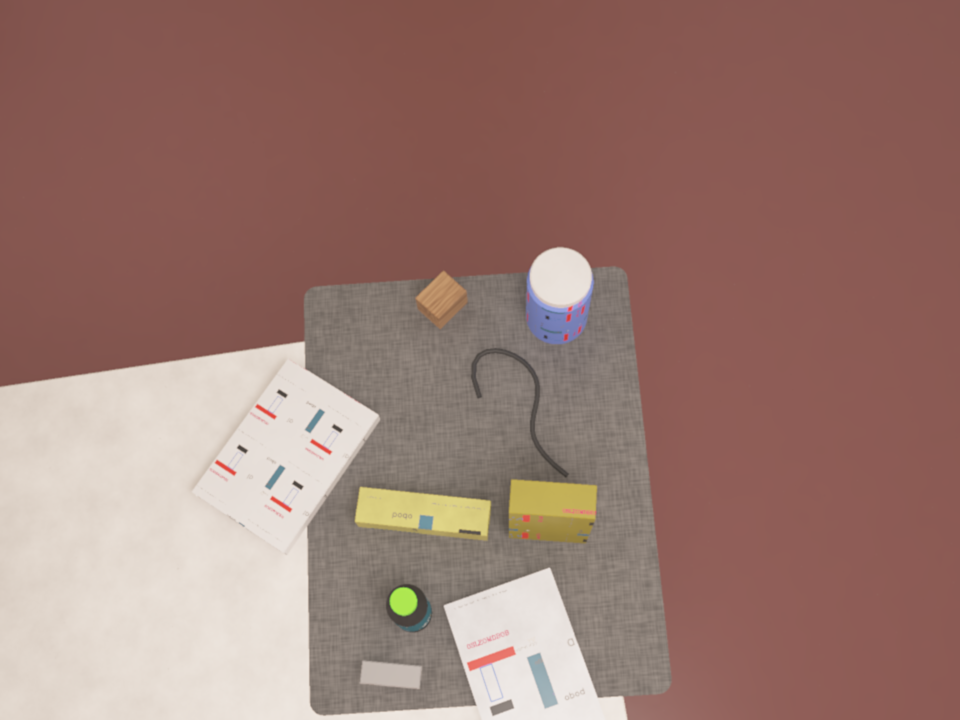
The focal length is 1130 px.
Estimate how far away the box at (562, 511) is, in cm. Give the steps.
Real span ≈ 9.8 cm
Opposite edges: (509, 508), (595, 514)
Span in pixels = √((595 - 509)² + (514 - 508)²) = 86 px
Distance from the camera = focal length × real span / span in pixels = 1130 × 9.8 / 86 = 128.8 cm
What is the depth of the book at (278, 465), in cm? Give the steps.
Real span ≈ 21.2 cm
Opposite edges: (239, 523), (332, 387)
Span in pixels = √((332 - 239)² + (523 - 387)²) = 165 px
Distance from the camera = focal length × real span / span in pixels = 1130 × 21.2 / 165 = 145.2 cm
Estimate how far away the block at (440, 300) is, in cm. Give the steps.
Real span ≈ 5.9 cm
Opposite edges: (426, 315), (457, 284)
Span in pixels = √((457 - 426)² + (315 - 284)²) = 44 px
Distance from the camera = focal length × real span / span in pixels = 1130 × 5.9 / 44 = 151.5 cm
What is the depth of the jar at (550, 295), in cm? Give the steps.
Real span ≈ 7.8 cm
Opposite edges: (527, 294), (590, 297)
Span in pixels = √((590 - 527)² + (297 - 294)²) = 63 px
Distance from the camera = focal length × real span / span in pixels = 1130 × 7.8 / 63 = 139.9 cm
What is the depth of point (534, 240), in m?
2.53
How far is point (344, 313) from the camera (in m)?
1.55
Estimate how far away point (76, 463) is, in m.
1.50
